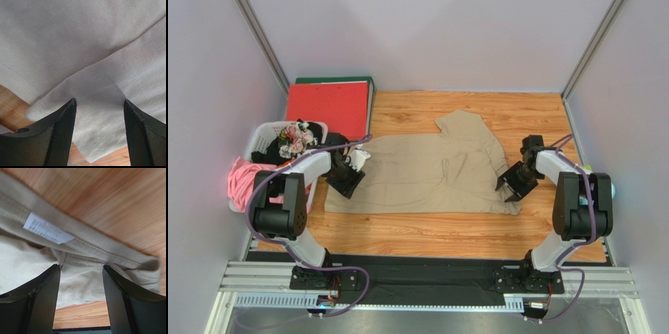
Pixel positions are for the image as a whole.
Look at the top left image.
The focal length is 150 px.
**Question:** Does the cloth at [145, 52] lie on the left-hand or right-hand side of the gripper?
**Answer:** right

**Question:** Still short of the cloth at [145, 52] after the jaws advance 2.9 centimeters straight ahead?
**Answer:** no

